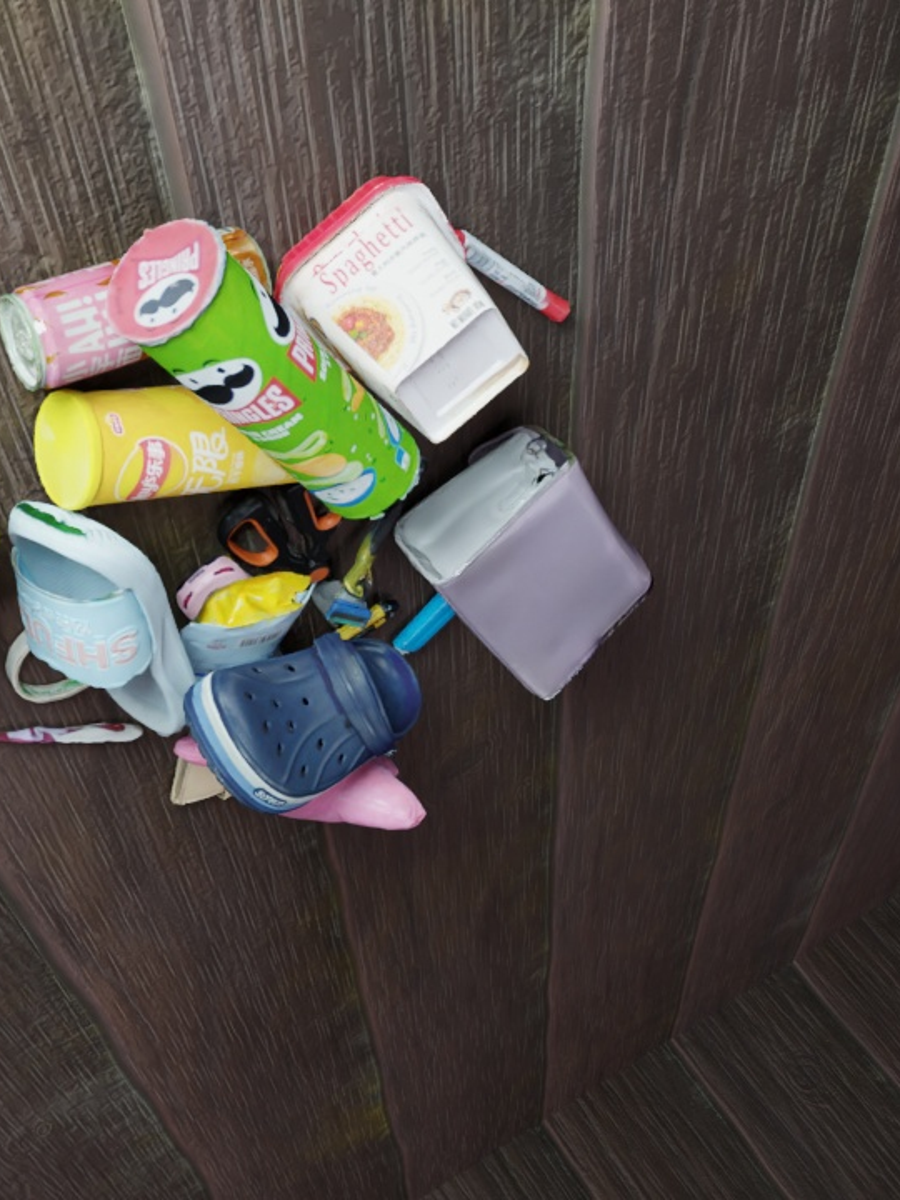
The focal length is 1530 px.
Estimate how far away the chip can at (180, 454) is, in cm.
95.7
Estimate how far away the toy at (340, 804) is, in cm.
117.2
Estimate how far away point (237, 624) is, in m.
1.09
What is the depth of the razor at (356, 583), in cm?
115.9
